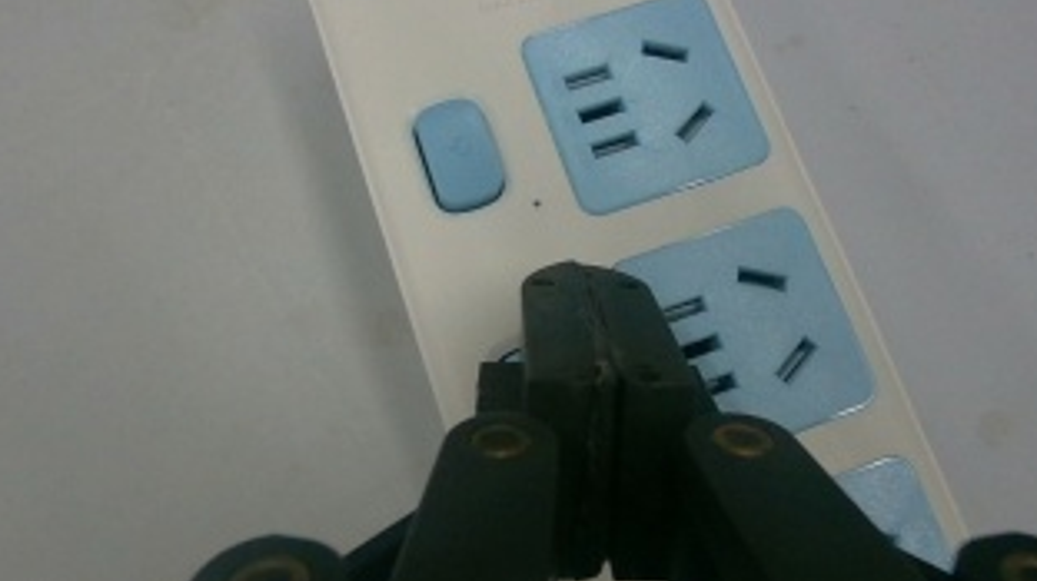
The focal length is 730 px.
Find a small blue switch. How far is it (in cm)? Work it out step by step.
Position in the image: (460, 151)
Opposite edges: (443, 104), (477, 208)
Apparent span = sqrt((477 - 443)^2 + (208 - 104)^2) = 109 px
True span ≈ 1.8 cm
Depth = focal length * true span / apparent span = 730 * 1.8 / 109 = 12.1 cm
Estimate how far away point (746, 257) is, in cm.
11.5
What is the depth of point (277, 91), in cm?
14.9
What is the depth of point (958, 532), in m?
0.107
